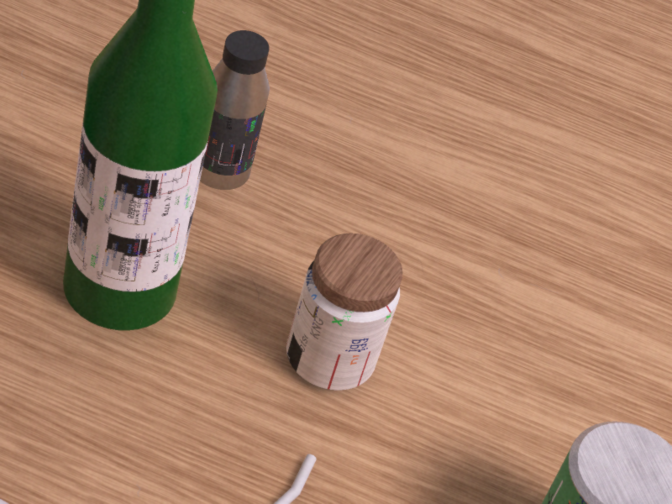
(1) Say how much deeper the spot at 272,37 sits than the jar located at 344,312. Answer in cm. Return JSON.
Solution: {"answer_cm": 28.2}
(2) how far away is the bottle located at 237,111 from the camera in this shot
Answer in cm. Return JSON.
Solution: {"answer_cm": 114.9}
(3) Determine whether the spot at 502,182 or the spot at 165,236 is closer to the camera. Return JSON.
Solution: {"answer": "spot at 165,236"}
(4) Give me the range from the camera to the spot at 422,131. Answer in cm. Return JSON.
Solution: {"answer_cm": 128.9}
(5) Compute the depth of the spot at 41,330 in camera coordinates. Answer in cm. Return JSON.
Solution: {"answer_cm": 108.9}
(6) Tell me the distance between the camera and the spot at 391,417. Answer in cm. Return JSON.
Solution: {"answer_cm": 109.9}
